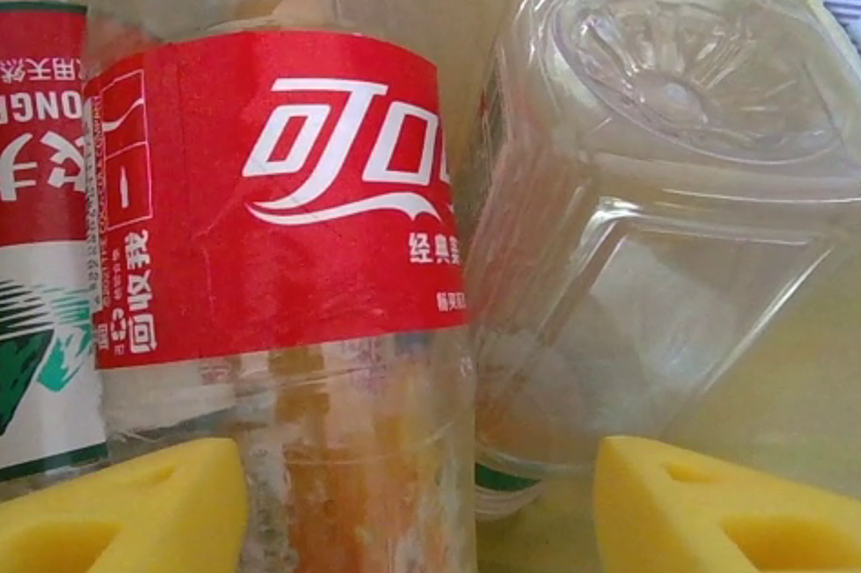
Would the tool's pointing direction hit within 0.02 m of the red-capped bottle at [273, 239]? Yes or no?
No.
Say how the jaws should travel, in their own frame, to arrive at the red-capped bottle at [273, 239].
0.020 m left, 0.025 m up, 0.018 m forward.
